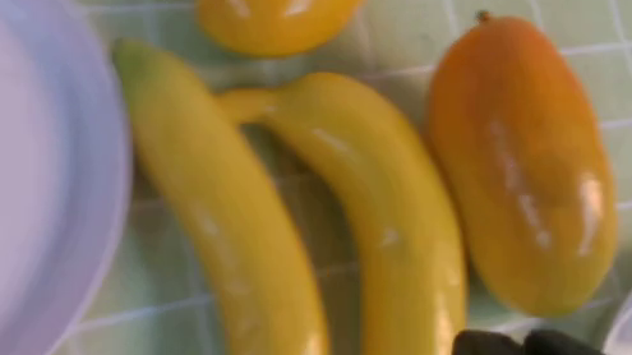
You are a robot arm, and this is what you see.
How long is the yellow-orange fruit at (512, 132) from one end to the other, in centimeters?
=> 11.4 cm.
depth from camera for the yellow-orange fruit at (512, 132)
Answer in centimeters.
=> 28.3 cm.
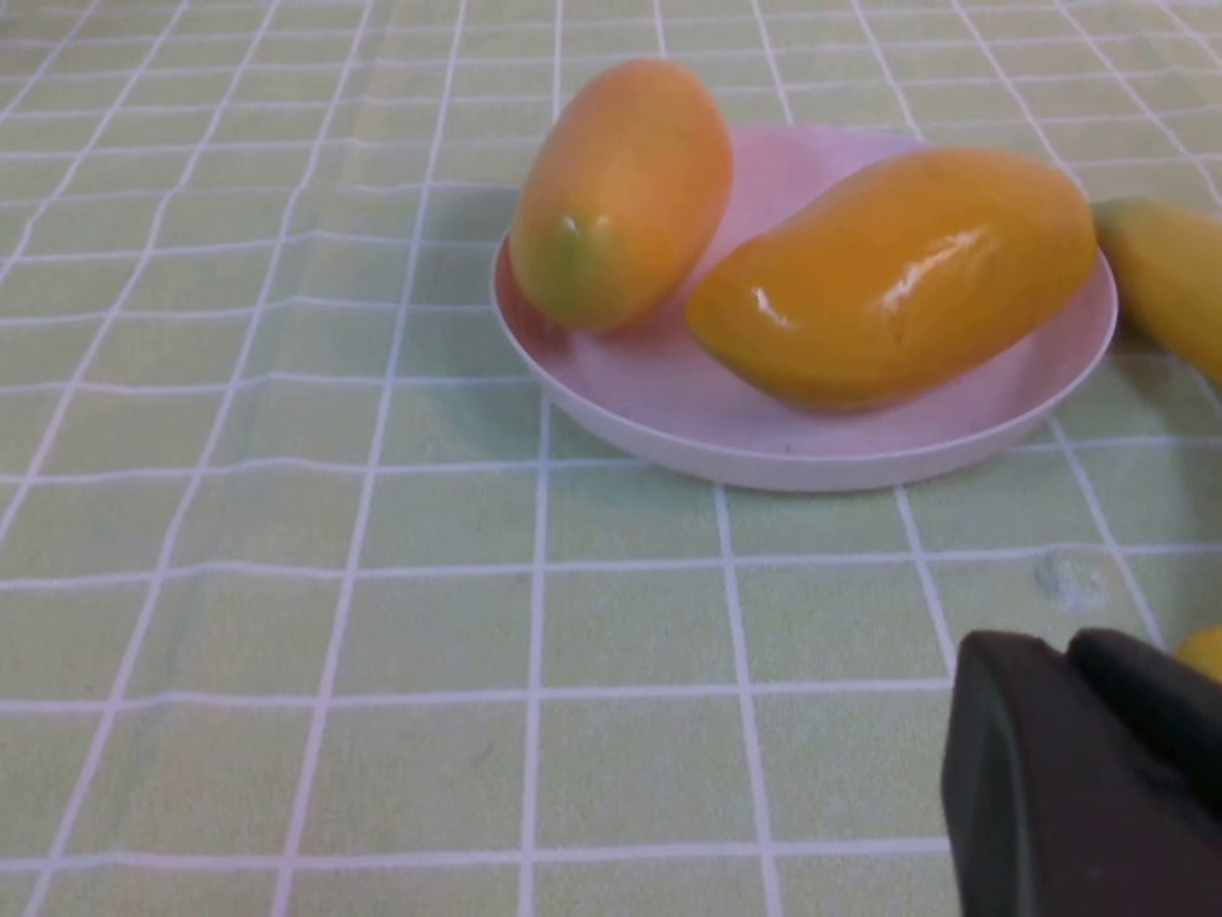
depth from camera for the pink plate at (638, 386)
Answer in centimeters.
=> 34.3 cm.
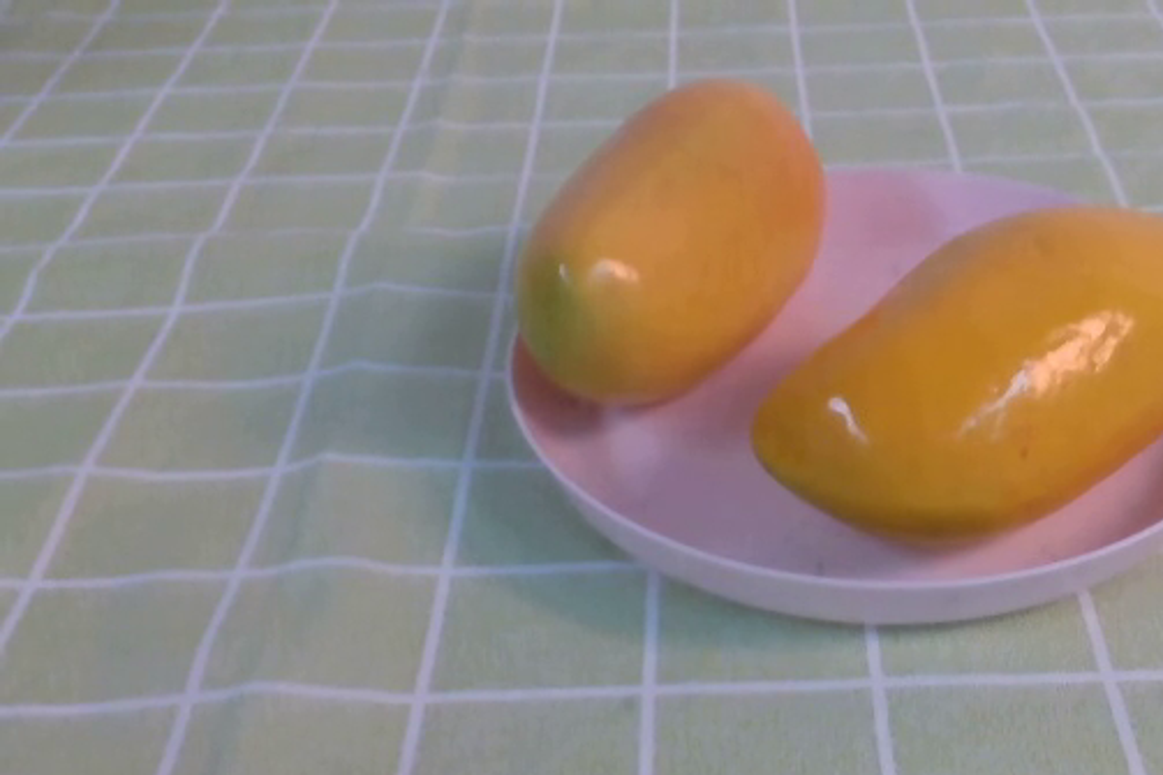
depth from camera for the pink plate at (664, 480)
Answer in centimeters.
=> 34.2 cm.
